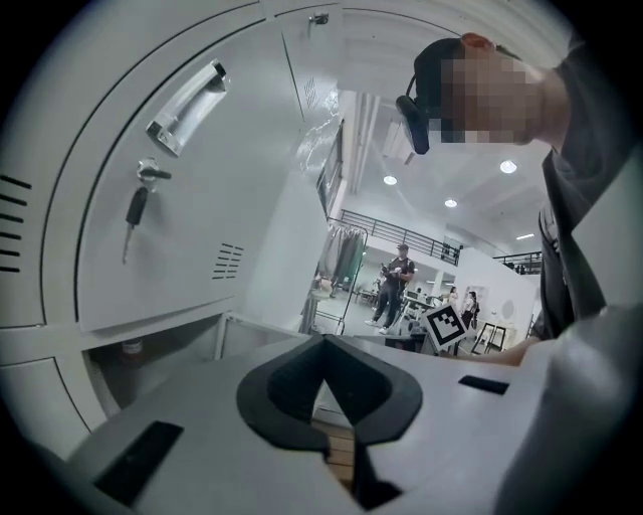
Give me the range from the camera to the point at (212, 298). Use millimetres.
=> About 222 mm
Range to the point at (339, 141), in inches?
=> About 146.7 in
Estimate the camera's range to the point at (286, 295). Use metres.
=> About 0.520 m
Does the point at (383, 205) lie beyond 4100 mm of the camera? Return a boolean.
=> True
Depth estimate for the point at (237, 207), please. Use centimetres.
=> About 22.4 cm
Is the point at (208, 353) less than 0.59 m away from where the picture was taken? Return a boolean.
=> True
